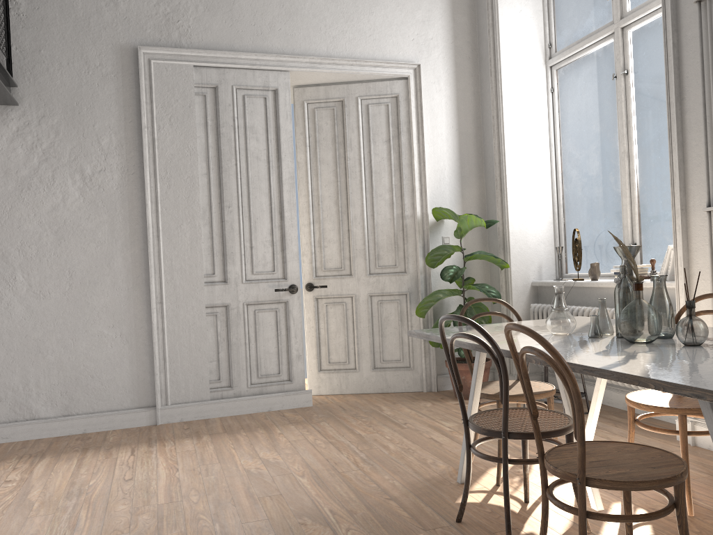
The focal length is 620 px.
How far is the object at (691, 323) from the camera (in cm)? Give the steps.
Opposite edges: (683, 273), (708, 333)
Physical size ≈ 23.9 cm
Size in pixels = √((708 - 683)² + (333 - 273)²) = 65 px
Depth = focal length · physical size / size in pixels = 620 · 23.9 / 65 = 228.0 cm
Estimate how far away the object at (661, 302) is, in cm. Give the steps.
Opposite edges: (654, 274), (668, 338)
Physical size ≈ 26.7 cm
Size in pixels = √((668 - 654)² + (338 - 274)²) = 66 px
Depth = focal length · physical size / size in pixels = 620 · 26.7 / 66 = 250.8 cm
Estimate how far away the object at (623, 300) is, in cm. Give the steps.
Opposite edges: (618, 273), (621, 335)
Physical size ≈ 26.3 cm
Size in pixels = √((621 - 618)² + (335 - 273)²) = 62 px
Depth = focal length · physical size / size in pixels = 620 · 26.3 / 62 = 263.0 cm
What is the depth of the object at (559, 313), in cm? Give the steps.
Opposite edges: (563, 285), (552, 334)
Physical size ≈ 22.4 cm
Size in pixels = √((563 - 552)² + (334 - 285)²) = 50 px
Depth = focal length · physical size / size in pixels = 620 · 22.4 / 50 = 277.8 cm
